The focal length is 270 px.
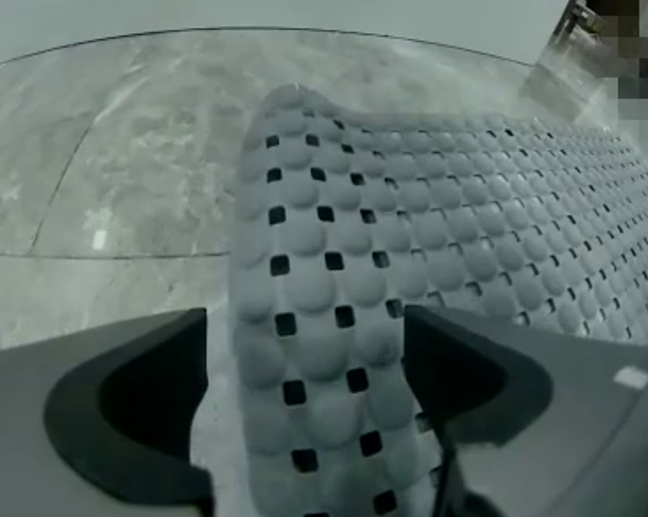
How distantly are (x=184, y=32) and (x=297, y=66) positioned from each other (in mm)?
190

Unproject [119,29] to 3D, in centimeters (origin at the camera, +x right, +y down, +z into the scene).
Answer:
(-30.3, -30.8, 22.9)

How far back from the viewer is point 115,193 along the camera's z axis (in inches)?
6.03

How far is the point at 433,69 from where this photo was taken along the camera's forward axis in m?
0.29

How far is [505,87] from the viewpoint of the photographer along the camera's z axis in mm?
305

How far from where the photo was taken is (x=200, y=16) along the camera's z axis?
9.77 inches

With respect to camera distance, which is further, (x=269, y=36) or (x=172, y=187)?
(x=269, y=36)

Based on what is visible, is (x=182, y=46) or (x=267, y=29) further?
(x=267, y=29)

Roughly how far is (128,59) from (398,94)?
1.089ft

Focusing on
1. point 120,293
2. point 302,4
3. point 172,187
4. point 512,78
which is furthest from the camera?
point 512,78

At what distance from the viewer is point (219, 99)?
8.00 inches

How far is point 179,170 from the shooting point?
168mm

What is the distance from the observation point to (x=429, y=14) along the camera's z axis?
0.945 ft

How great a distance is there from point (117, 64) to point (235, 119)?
7.99 inches

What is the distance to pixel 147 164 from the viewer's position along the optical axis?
165mm

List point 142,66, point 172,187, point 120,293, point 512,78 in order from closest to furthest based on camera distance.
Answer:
1. point 120,293
2. point 172,187
3. point 142,66
4. point 512,78

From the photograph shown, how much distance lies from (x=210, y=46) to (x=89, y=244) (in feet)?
0.90

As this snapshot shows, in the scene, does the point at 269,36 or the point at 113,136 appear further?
the point at 269,36

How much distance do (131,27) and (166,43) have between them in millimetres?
87

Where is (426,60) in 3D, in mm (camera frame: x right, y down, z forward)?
(152, -272, 296)

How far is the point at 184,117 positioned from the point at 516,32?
1.912 feet

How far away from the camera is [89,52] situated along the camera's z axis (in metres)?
0.22

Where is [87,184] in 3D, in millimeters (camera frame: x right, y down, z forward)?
(-173, -43, 151)
